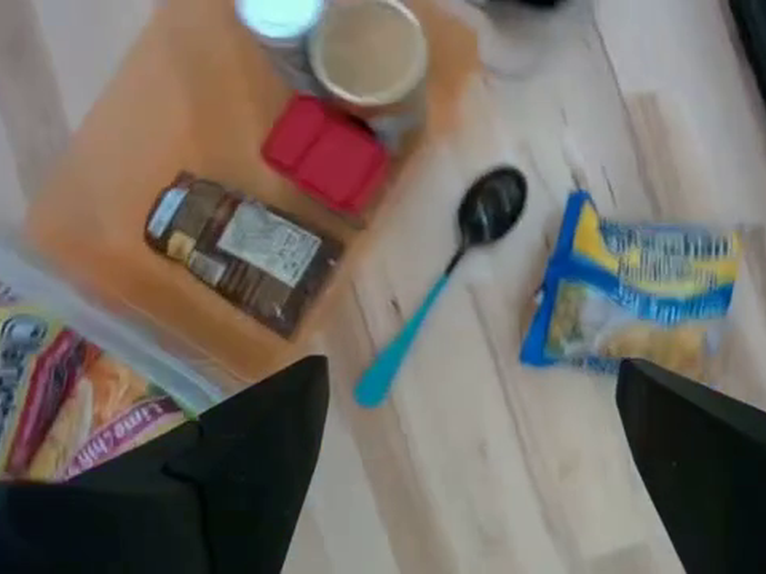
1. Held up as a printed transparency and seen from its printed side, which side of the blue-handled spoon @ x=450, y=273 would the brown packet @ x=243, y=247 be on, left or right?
left
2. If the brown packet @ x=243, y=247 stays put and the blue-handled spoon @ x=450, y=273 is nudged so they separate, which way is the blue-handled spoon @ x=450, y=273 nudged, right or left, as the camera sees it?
right
